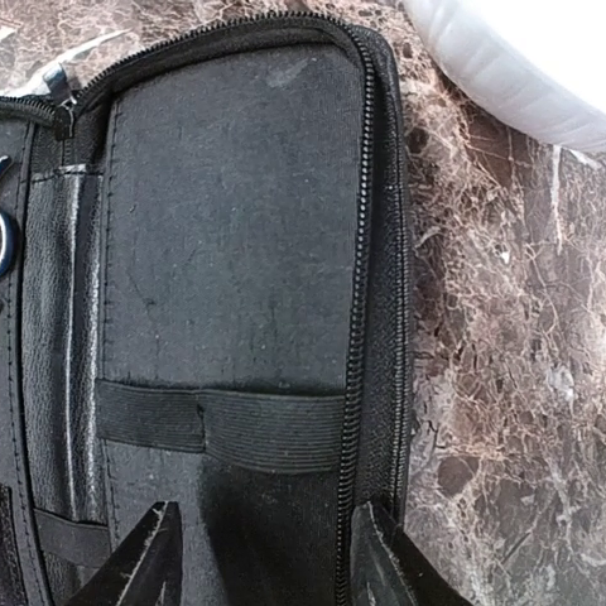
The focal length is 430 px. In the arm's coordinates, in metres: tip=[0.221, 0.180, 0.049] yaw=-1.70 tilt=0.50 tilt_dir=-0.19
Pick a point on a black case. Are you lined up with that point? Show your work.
Black case: pixel (198, 352)
Where the gripper would land: (265, 504)
Gap right in the image ≈ -0.017 m
Gap up in the image ≈ 0.040 m
Image right, in the arm's axes = (cos(yaw), sin(yaw)) = (cos(-1.70), sin(-1.70)) = (-0.129, -0.992)
Image up, in the arm's axes = (-sin(yaw), cos(yaw)) = (0.992, -0.129)
Move = gap right × image right + gap up × image up = -0.017 × (-0.129, -0.992) + 0.040 × (0.992, -0.129) = (0.042, 0.012) m
Goal = tip + move = (0.221, 0.180) + (0.042, 0.012) = (0.263, 0.192) m
Length of the move = √(0.042² + 0.012²) = 0.044 m
Lined up (within 0.02 m)? 0.044 ≥ 0.02, so no
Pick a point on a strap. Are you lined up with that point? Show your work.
Strap: pixel (264, 432)
Where the gripper would land: (265, 504)
Gap right in the image ≈ 0.000 m
Gap up in the image ≈ 0.020 m
Image right, in the arm's axes = (cos(yaw), sin(yaw)) = (cos(-1.70), sin(-1.70)) = (-0.129, -0.992)
Image up, in the arm's axes = (-sin(yaw), cos(yaw)) = (0.992, -0.129)
Move = gap right × image right + gap up × image up = 0.000 × (-0.129, -0.992) + 0.020 × (0.992, -0.129) = (0.020, -0.003) m
Goal = tip + move = (0.221, 0.180) + (0.020, -0.003) = (0.241, 0.177) m
Length of the move = √(0.020² + (-0.003)²) = 0.02022 m
Lined up (within 0.02 m)? 0.02022 ≥ 0.02, so no
